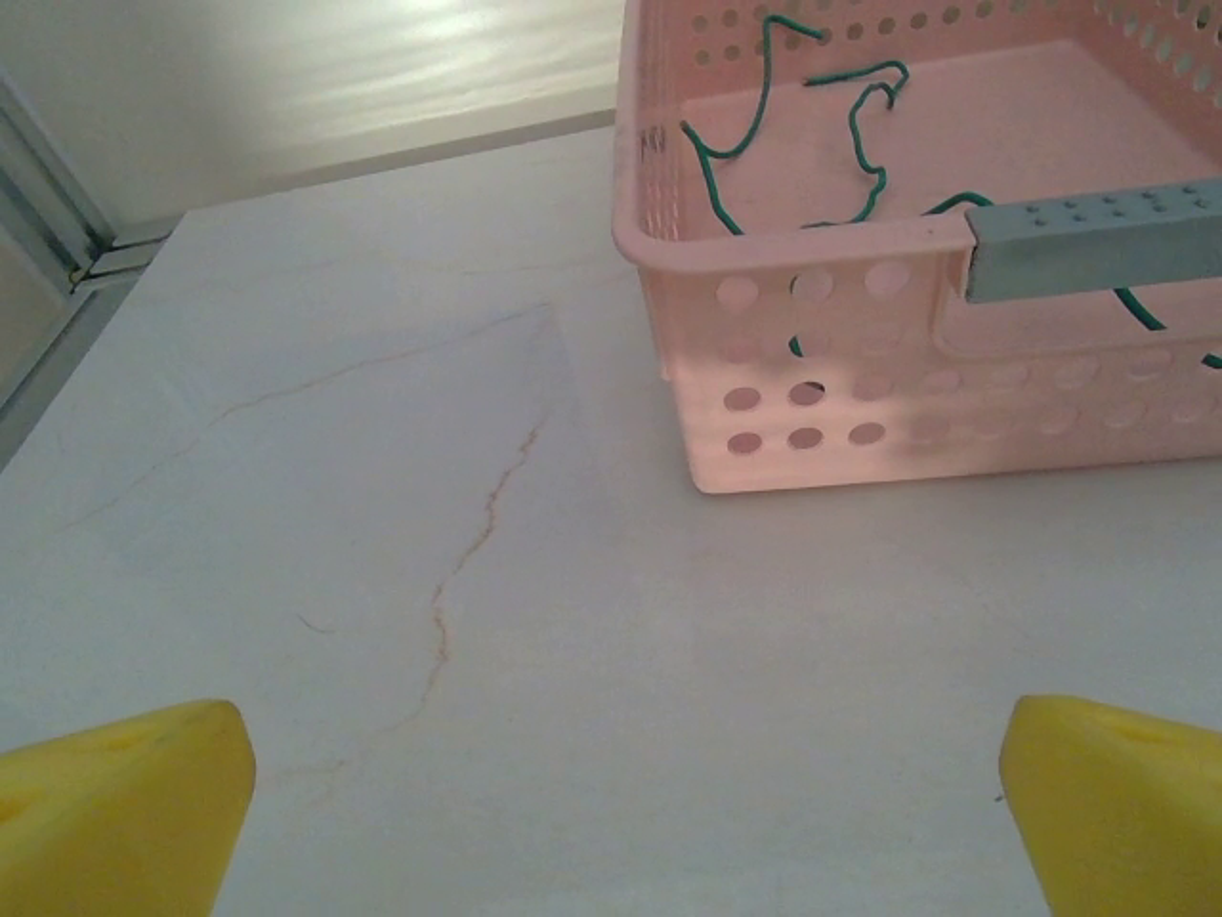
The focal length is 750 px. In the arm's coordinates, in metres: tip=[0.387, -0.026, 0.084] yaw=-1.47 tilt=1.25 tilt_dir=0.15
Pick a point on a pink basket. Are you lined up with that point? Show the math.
Pink basket: at (917, 409)
Where the gripper would land, going straight down: (682, 902)
Error right in the picture ≈ 0.064 m
Error up in the picture ≈ 0.089 m
Picture right, in the arm's axes = (cos(yaw), sin(yaw)) = (cos(-1.47), sin(-1.47)) = (0.101, -0.995)
Picture up, in the arm's axes = (-sin(yaw), cos(yaw)) = (0.995, 0.101)
Move = error right × picture right + error up × picture up = 0.064 × (0.101, -0.995) + 0.089 × (0.995, 0.101) = (0.095, -0.055) m
Goal = tip + move = (0.387, -0.026) + (0.095, -0.055) = (0.482, -0.081) m
Distance to move = √(0.095² + (-0.055)²) = 0.110 m
Lined up (within 0.02 m)? 0.110 ≥ 0.02, so no
